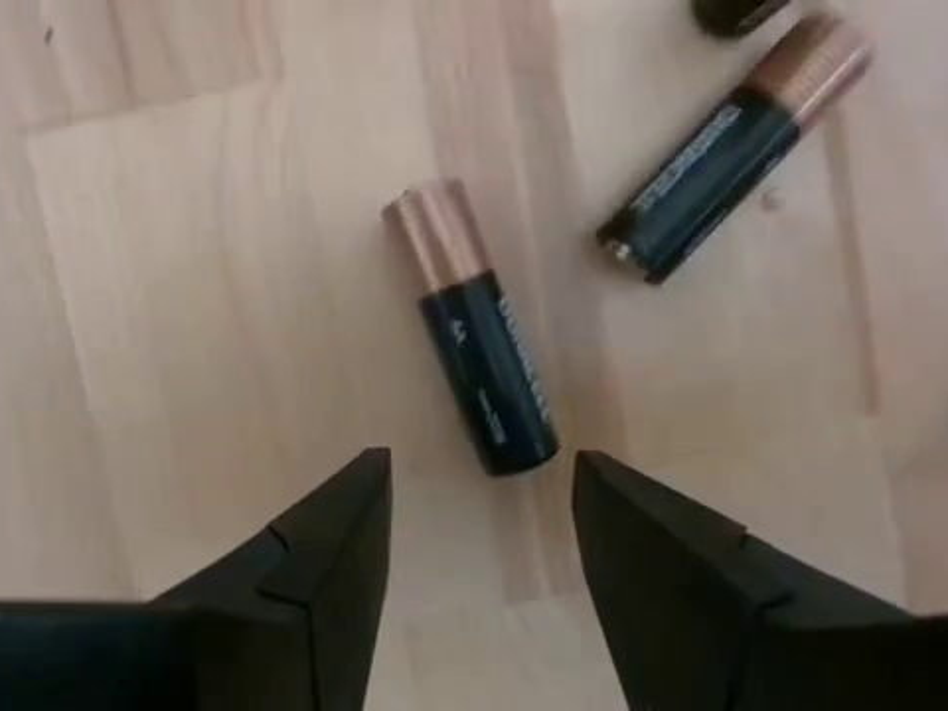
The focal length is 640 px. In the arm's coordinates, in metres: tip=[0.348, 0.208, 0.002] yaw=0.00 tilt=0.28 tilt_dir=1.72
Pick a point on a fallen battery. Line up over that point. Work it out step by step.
Fallen battery: at (473, 386)
Going straight down, the gripper lands at: (490, 467)
Error right in the image ≈ -0.004 m
Error up in the image ≈ 0.015 m
Image right, in the arm's axes = (cos(yaw), sin(yaw)) = (cos(0.00), sin(0.00)) = (1.000, 0.000)
Image up, in the arm's axes = (-sin(yaw), cos(yaw)) = (0.000, 1.000)
Move = error right · image right + error up · image up = -0.004 · (1.000, 0.000) + 0.015 · (0.000, 1.000) = (-0.004, 0.015) m
Target = tip + move = (0.348, 0.208) + (-0.004, 0.015) = (0.344, 0.223) m
Length of the move = √((-0.004)² + 0.015²) = 0.016 m
Already lined up (within 0.02 m)? 0.016 < 0.02, so yes
